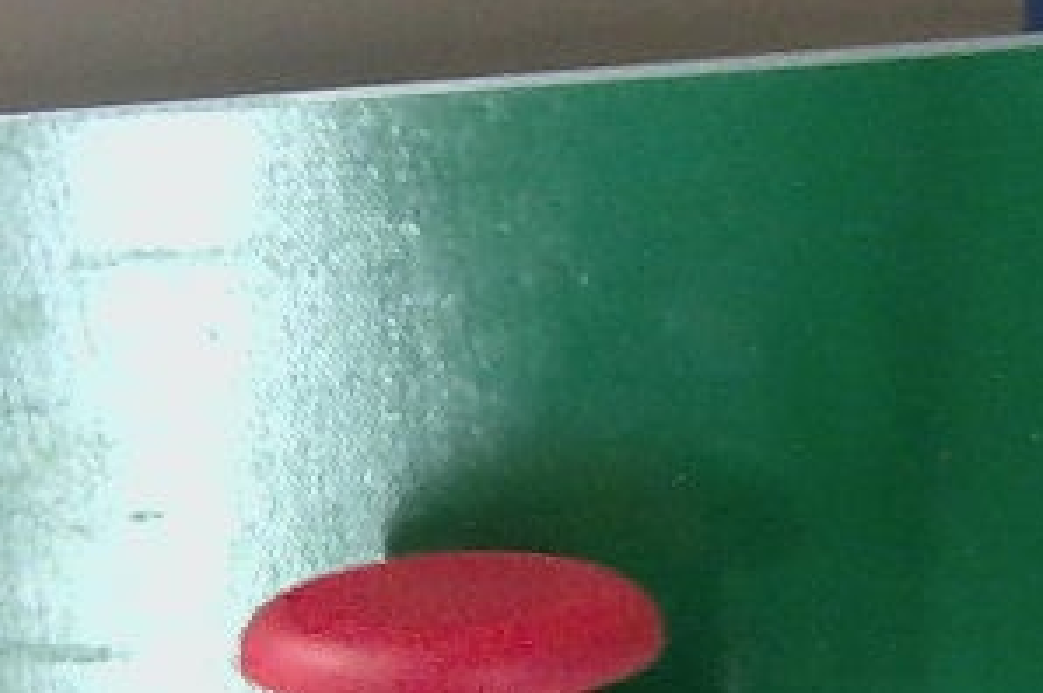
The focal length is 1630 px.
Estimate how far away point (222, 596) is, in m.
0.173
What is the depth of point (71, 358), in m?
0.171
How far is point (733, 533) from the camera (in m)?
0.163
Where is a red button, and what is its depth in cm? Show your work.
Location: (418, 631)
Endpoints: (247, 672), (660, 618)
Size in the image = sqrt((660 - 247)**2 + (672 - 618)**2) = 417 px
Actual size ~ 3.8 cm
Distance = focal length * actual size / size in the image = 1630 * 3.8 / 417 = 14.9 cm
